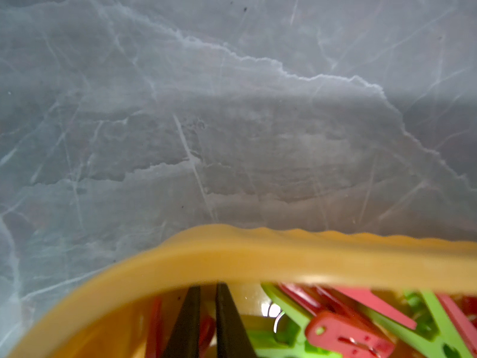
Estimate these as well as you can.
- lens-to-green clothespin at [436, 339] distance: 0.086 meters
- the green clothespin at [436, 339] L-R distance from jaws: right: 0.097 meters
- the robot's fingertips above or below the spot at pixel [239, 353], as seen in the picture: above
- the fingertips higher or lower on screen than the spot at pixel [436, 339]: higher
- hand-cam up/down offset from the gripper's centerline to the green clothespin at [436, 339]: down: 0.008 meters
